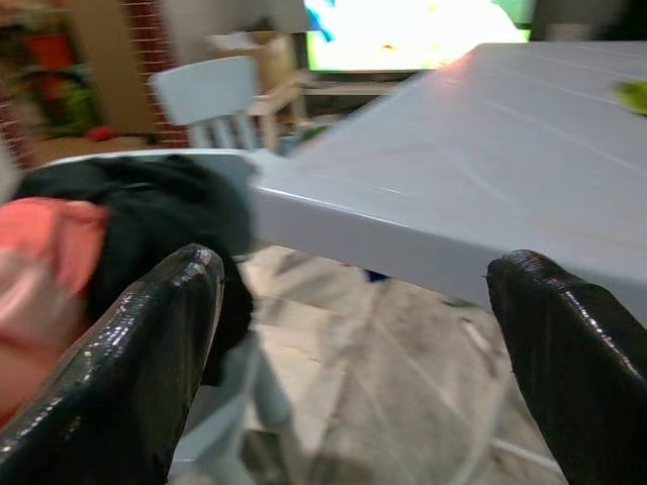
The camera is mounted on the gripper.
- how much behind point (526, 269) is point (34, 310)
(in millimetres)
- Close to 247 millimetres.
- From this vantage point, how far off is point (580, 299)? (in millimetres)
- 72 millimetres or so.
- hey which is further back, point (48, 268) or point (486, 419)
- Point (486, 419), I'd say.
